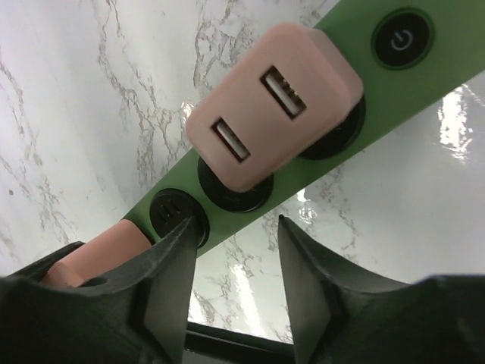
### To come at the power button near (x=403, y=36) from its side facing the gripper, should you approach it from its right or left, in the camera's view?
Left.

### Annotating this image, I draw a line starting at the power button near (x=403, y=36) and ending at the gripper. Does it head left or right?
Left.

